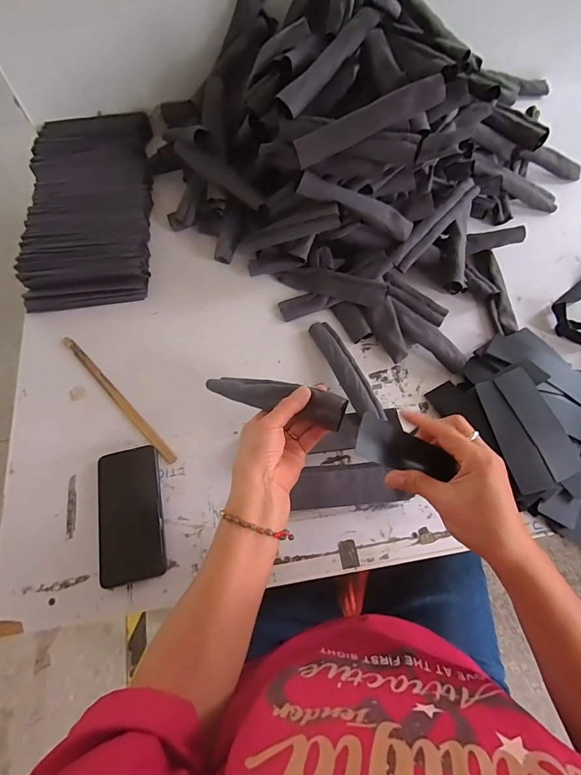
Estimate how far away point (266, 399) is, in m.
0.44
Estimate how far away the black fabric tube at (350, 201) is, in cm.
57.1
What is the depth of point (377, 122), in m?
0.47
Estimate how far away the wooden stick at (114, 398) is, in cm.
57.6
